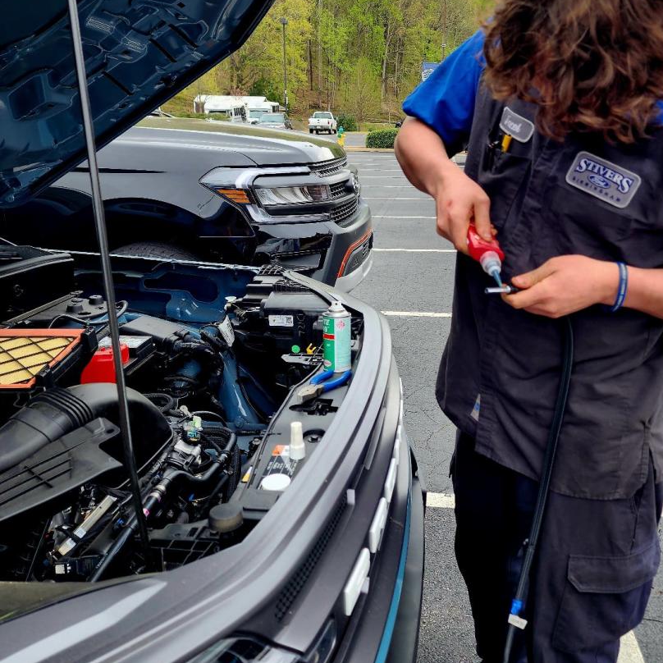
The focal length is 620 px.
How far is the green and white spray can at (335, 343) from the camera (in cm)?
177.1
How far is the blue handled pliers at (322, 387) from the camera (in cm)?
166.9
